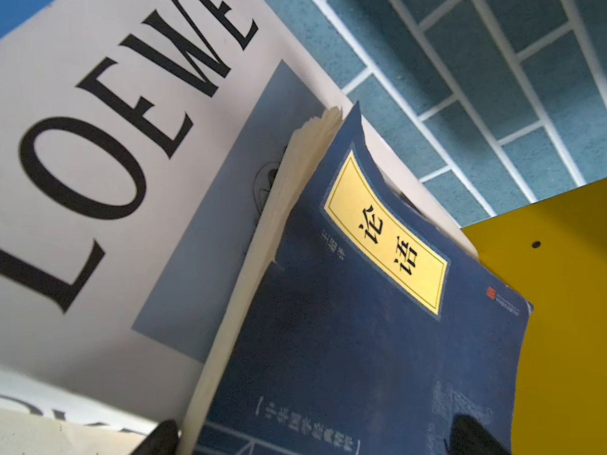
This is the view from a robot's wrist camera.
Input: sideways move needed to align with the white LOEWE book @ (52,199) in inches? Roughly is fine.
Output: 3 inches to the left
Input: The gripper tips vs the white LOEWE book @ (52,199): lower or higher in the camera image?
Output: Lower
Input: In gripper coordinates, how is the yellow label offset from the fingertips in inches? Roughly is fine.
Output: 2 inches to the right, 0 inches up, 3 inches forward
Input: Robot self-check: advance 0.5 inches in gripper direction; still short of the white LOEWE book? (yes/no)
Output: Yes
